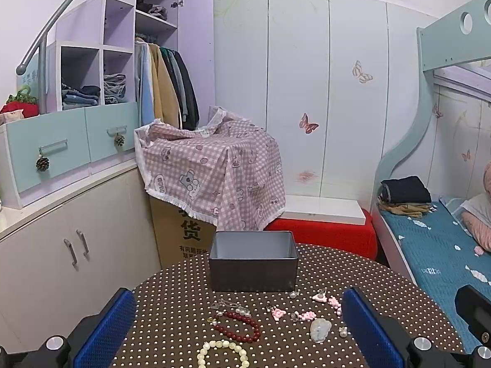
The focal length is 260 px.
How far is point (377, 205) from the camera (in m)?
1.498
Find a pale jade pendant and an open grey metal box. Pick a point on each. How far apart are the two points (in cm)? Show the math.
Pale jade pendant: pixel (321, 331), depth ~ 32.5 cm
Open grey metal box: pixel (252, 266), depth ~ 39.9 cm
Gap across the image ~ 12.7 cm
Depth gap = 39.9 - 32.5 = 7.4 cm
Distance = sqrt(gap across the image**2 + depth gap**2) = sqrt(12.7**2 + 7.4**2) = 14.7 cm
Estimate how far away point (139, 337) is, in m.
0.325
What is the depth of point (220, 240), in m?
0.485
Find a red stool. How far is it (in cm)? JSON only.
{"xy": [323, 231], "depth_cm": 144.7}
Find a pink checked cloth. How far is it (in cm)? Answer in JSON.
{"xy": [210, 173], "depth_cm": 100.6}
